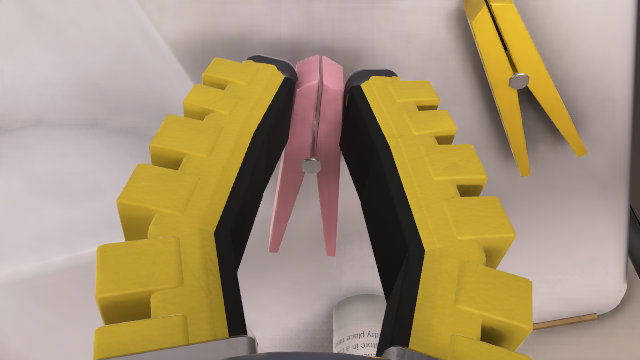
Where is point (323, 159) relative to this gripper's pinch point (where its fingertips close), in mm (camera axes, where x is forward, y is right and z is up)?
(16, 1, -4)

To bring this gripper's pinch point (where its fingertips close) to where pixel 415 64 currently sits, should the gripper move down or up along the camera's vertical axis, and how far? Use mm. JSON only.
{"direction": "up", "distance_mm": 25}

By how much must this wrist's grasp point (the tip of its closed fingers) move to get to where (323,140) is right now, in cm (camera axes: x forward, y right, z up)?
(1.2, 0.1, 0.1)

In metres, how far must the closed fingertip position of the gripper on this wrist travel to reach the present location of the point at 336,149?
0.015

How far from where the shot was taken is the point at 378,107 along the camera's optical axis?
4.59 inches

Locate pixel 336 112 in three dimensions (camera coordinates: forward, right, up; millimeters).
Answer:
(127, 4, 16)

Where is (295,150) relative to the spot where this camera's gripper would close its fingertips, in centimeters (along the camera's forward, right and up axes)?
(1.4, -0.6, -0.1)

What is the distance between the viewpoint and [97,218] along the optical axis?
9.36 inches

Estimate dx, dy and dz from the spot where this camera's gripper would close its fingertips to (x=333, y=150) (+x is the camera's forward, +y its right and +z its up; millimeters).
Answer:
(14, 4, -1)

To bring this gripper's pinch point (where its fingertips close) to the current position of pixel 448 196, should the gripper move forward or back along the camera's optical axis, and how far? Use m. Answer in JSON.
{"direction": "back", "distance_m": 0.023}

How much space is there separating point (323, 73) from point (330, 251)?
6.3 centimetres

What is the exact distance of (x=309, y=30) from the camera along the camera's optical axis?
15.2 cm

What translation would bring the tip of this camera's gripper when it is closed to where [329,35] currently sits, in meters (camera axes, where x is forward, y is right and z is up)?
(0.031, 0.003, 0.032)

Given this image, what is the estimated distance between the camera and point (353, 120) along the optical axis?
12.2 centimetres

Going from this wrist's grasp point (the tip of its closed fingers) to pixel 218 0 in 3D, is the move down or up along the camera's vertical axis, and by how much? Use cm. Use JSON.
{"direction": "up", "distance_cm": 3.9}

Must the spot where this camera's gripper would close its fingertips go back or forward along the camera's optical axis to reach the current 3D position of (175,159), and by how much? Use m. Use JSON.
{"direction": "back", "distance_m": 0.022}

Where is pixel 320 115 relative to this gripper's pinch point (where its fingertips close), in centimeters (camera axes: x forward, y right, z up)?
(0.6, 0.1, 0.6)

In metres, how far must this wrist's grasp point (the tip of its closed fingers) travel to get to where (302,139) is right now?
0.012
